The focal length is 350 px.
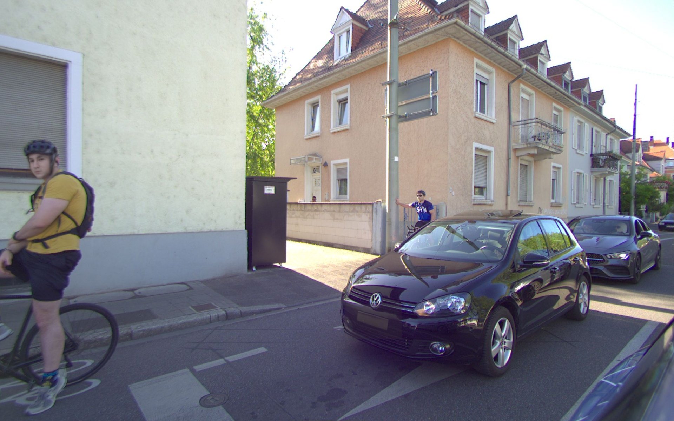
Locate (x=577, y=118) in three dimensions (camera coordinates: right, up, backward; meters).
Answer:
(14.67, 5.09, -20.87)

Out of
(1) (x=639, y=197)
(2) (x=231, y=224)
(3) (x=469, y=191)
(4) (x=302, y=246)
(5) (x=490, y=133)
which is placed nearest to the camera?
(2) (x=231, y=224)

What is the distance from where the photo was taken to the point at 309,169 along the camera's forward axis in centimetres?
1860

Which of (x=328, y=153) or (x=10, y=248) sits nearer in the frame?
(x=10, y=248)

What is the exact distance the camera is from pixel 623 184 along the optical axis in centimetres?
2869

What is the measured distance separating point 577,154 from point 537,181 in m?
6.49

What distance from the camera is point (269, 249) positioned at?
762 centimetres

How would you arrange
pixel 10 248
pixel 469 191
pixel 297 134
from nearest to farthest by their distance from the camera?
pixel 10 248 < pixel 469 191 < pixel 297 134

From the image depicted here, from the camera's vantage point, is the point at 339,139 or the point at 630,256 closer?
the point at 630,256

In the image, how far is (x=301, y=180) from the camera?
18.9 meters

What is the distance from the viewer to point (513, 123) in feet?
49.8

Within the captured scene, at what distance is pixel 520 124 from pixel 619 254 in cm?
987

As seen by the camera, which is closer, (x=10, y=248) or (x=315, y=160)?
(x=10, y=248)

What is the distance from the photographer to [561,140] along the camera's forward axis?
746 inches

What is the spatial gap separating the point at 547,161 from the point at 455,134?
28.1 feet

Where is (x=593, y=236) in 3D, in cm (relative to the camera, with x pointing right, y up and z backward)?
(588, -66, -785)

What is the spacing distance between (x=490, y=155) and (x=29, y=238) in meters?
14.8

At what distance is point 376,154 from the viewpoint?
48.1 ft

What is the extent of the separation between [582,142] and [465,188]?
14848 millimetres

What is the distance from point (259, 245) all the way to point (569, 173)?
20.1 meters

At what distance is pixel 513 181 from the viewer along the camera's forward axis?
1544cm

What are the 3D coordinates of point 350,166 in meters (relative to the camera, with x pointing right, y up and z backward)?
(0.81, 1.78, -15.91)

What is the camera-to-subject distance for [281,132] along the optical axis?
67.3 feet
